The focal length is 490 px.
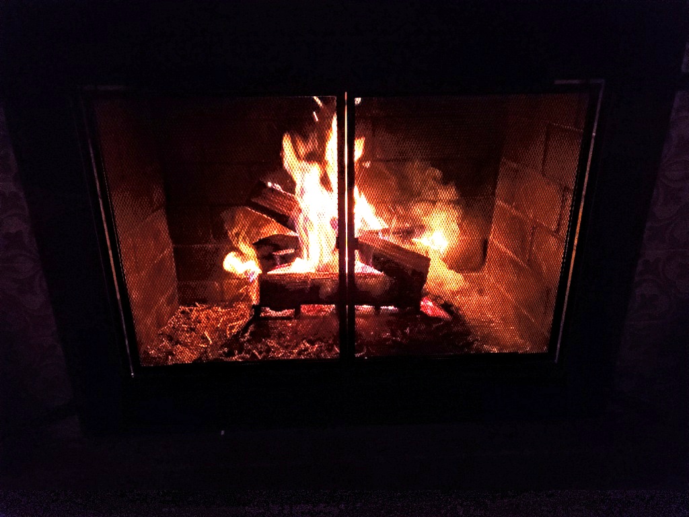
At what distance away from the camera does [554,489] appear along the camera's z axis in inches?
48.6

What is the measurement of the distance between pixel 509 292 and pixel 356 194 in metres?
0.57

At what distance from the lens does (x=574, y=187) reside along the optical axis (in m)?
1.20

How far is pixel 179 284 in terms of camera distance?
1524mm

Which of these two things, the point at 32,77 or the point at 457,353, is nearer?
the point at 32,77

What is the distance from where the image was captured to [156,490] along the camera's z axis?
4.09ft

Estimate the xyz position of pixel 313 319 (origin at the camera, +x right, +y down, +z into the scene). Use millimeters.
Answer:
(-100, 198, 1587)

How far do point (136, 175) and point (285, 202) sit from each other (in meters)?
0.41

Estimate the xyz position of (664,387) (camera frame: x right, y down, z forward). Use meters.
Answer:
(0.98, 0.39, 1.48)

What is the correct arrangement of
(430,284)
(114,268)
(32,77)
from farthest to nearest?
1. (430,284)
2. (114,268)
3. (32,77)

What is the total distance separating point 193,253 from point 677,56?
1333mm

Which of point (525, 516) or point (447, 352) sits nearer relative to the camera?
point (525, 516)

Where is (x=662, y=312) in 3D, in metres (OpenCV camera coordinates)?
(0.91, 0.16, 1.40)

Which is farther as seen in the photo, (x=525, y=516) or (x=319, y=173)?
(x=319, y=173)

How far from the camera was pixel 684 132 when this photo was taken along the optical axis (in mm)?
1204

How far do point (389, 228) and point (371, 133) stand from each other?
0.29m

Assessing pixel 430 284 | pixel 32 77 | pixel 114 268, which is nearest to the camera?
pixel 32 77

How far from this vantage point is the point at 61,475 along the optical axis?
1276 millimetres

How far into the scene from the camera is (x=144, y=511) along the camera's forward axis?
1199 mm

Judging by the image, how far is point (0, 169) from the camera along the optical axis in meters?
1.18

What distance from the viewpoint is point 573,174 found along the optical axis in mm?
1220

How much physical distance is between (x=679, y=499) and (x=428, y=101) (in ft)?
3.85

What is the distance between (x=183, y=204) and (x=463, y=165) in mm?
837
